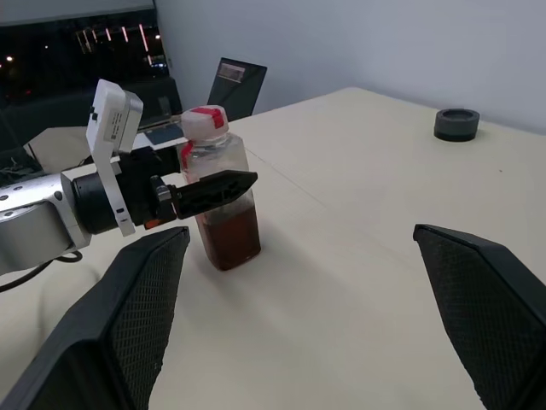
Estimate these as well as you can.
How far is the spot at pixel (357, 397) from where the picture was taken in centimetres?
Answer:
The depth of the spot at pixel (357, 397) is 23.1 centimeters.
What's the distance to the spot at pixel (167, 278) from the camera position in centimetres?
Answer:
The depth of the spot at pixel (167, 278) is 8.3 centimeters.
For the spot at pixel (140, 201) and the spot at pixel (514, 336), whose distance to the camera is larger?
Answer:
Of the spot at pixel (140, 201) and the spot at pixel (514, 336), the more remote from the camera is the spot at pixel (140, 201).
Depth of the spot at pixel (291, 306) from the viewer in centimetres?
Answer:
Along the camera's viewing axis, the spot at pixel (291, 306) is 30.6 centimeters out.
